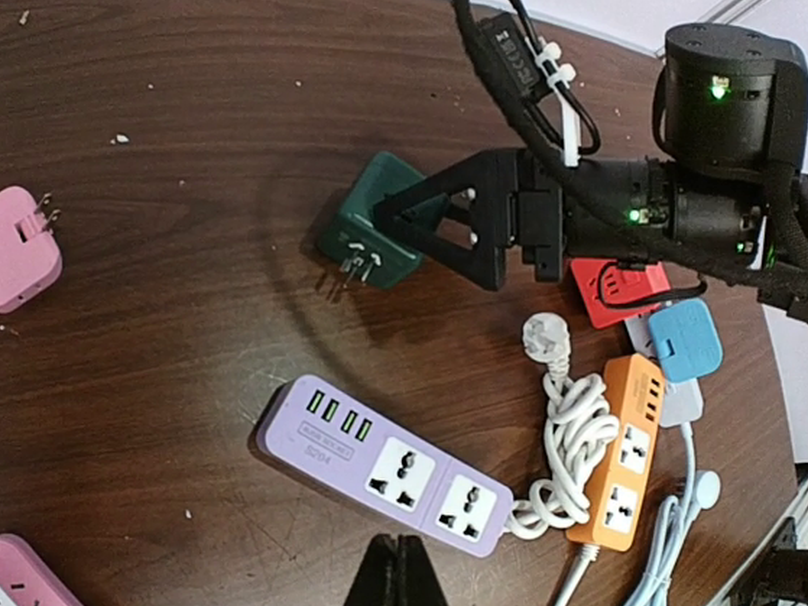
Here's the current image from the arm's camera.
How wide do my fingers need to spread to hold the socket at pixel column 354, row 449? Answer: 4.8 cm
